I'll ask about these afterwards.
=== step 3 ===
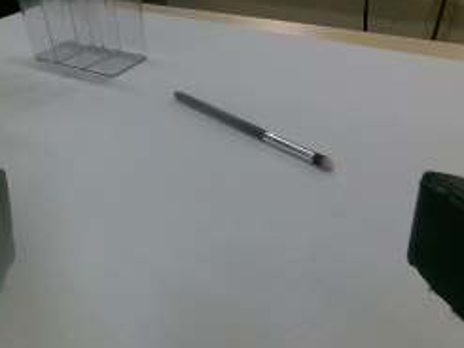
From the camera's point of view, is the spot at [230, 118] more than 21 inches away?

no

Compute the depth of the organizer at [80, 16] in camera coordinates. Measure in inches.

14.3 inches

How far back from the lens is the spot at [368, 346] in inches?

7.0 inches

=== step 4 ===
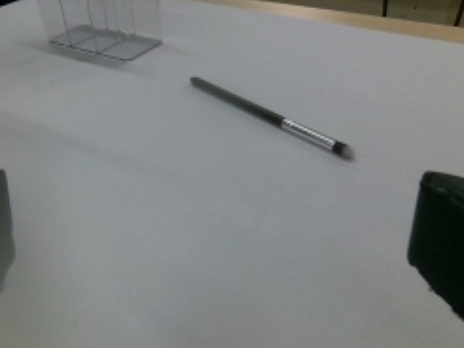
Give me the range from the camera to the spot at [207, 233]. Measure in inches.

8.6 inches

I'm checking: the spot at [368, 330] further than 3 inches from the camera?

yes

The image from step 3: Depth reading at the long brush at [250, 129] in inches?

12.0 inches

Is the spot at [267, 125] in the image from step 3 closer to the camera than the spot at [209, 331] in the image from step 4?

no

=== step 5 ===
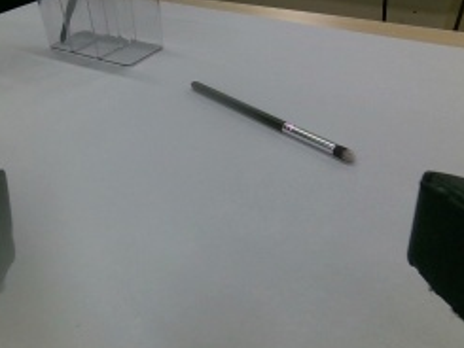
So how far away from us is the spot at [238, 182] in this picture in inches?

10.0 inches

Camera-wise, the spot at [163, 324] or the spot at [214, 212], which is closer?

the spot at [163, 324]

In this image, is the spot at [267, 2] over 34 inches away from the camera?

yes

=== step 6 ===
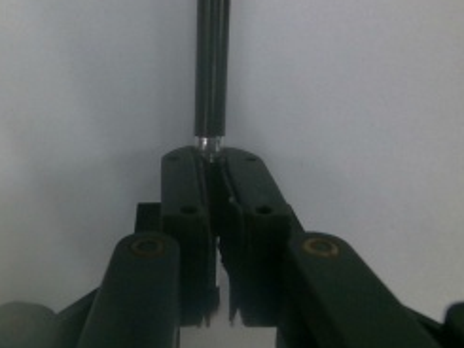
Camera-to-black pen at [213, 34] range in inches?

3.3 inches

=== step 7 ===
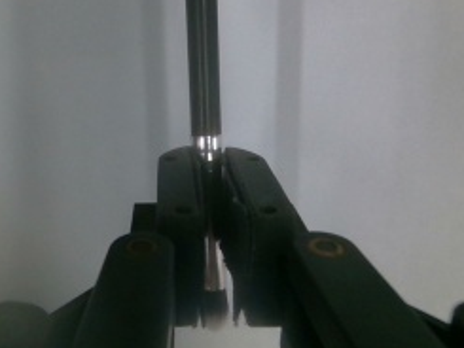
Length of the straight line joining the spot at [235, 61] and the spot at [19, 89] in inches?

3.2 inches

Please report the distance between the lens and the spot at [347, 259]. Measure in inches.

2.7 inches

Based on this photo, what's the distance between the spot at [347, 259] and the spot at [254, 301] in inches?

0.8 inches

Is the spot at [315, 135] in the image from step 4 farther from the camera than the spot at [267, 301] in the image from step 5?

yes

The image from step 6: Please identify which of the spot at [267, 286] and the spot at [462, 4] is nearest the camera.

the spot at [267, 286]

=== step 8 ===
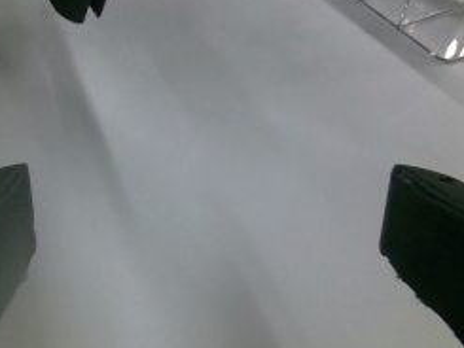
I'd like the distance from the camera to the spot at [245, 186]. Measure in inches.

8.3 inches

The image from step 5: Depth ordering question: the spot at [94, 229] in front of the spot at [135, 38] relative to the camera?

yes

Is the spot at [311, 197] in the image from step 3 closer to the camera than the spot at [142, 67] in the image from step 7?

no

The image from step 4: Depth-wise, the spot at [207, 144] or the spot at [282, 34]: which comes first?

the spot at [207, 144]

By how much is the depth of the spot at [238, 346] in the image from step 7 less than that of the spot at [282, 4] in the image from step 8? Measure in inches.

5.7 inches

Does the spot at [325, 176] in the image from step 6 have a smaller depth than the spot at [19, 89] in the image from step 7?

yes

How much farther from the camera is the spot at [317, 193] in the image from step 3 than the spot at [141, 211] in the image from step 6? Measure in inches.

6.4 inches

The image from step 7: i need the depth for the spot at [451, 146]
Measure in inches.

6.5 inches

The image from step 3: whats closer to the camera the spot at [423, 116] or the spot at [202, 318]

the spot at [202, 318]

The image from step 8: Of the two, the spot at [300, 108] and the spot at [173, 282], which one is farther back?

the spot at [300, 108]

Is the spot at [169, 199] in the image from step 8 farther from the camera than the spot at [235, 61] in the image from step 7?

yes

